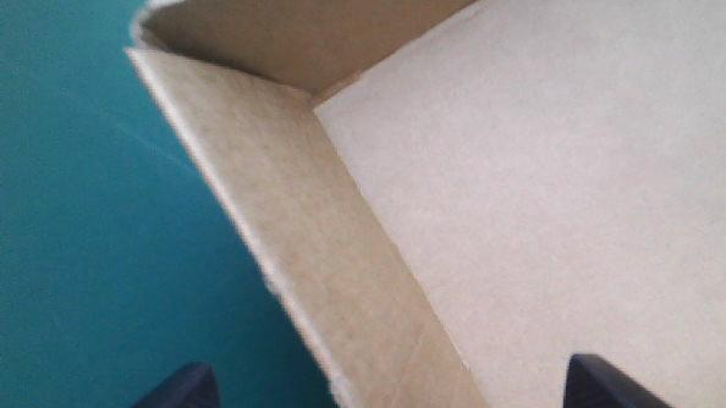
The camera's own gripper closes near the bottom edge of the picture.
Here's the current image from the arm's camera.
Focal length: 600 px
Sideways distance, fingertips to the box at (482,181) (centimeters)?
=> right 3.5 cm
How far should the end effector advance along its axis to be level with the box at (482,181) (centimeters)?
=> about 11.4 cm
